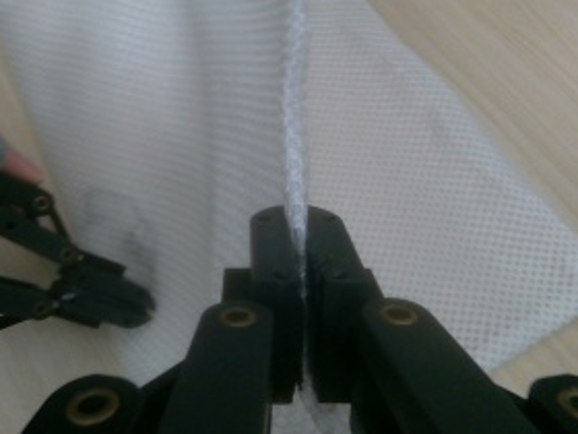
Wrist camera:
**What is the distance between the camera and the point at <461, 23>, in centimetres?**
Close to 25.9 centimetres.

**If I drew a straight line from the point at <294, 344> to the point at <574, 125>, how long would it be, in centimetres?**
23.3 centimetres or so.

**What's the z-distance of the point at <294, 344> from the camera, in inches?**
Looks like 3.2 inches.

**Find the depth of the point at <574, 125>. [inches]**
Around 9.7 inches.

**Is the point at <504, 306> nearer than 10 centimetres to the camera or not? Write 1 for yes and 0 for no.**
0

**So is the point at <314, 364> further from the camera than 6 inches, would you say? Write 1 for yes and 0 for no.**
0

